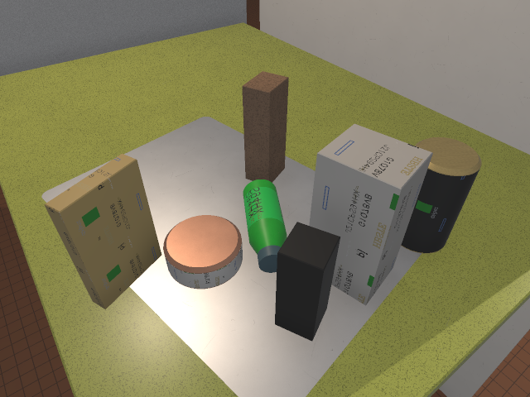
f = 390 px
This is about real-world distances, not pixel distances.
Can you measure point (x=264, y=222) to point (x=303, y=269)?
about 5.0 in

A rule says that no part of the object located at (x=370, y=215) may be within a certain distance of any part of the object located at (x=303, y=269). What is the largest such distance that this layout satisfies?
about 1.1 in

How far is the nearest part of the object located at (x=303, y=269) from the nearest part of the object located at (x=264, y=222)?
about 1.0 in

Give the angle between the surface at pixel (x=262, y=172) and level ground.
about 90 deg

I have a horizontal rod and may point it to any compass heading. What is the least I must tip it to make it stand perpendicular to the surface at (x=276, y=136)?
about 0 deg

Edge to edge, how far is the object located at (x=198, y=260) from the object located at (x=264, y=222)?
about 0.3 in

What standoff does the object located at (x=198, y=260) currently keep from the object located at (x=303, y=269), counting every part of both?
about 2.5 in

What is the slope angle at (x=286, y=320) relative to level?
about 90 deg

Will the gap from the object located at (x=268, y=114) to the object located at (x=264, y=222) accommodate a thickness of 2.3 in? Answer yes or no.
no

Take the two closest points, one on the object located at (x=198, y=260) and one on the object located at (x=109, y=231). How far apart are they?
about 0.4 in

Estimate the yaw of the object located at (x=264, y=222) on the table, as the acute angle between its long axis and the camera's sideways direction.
about 83 deg

